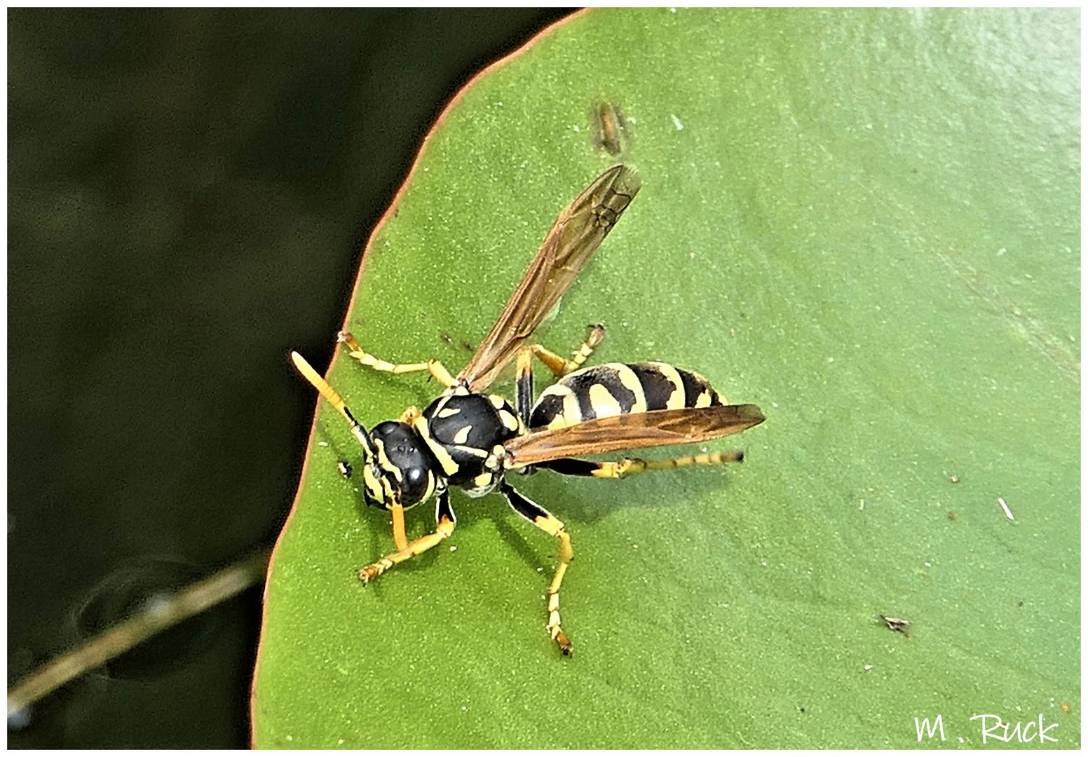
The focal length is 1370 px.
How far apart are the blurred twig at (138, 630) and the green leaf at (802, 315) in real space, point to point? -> Going straight from the blurred twig at (138, 630) to the green leaf at (802, 315) covers 1.3 inches.
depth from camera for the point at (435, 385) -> In this image, the depth of the point at (435, 385) is roughly 2.2 inches.
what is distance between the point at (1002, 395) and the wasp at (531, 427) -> The Euclidean distance from the point at (1002, 395) to the wasp at (531, 427) measures 0.7 inches.
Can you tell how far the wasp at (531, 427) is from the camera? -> The wasp at (531, 427) has a depth from the camera of 2.2 inches.
